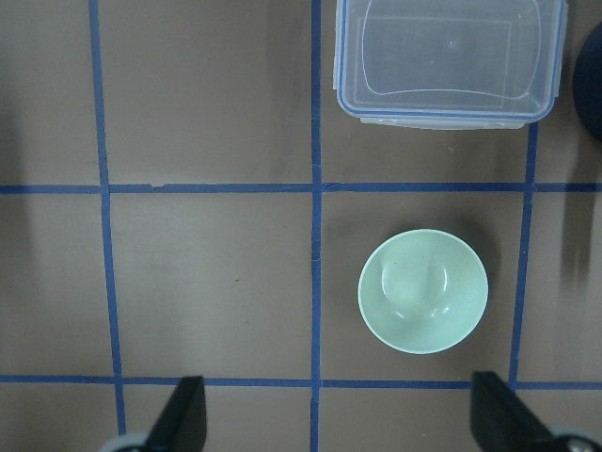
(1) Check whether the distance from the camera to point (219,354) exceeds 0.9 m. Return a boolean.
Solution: false
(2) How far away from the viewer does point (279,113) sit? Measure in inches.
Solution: approx. 19.2 in
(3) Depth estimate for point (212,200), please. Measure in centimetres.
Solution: approx. 50.7 cm
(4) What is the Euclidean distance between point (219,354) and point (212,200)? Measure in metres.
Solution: approx. 0.190 m
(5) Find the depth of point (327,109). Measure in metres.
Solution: approx. 0.486 m
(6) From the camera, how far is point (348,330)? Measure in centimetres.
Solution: approx. 52.7 cm
